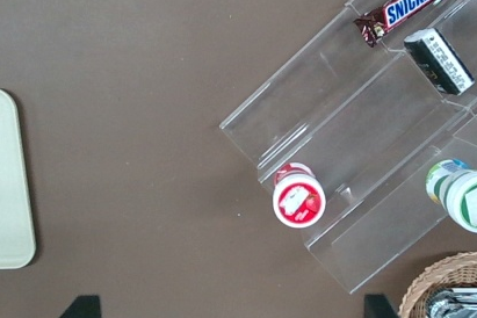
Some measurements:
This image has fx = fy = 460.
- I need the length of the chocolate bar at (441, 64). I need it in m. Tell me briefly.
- Best guess, 0.072 metres.
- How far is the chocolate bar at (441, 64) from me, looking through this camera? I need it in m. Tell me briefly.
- 0.433 metres or so.
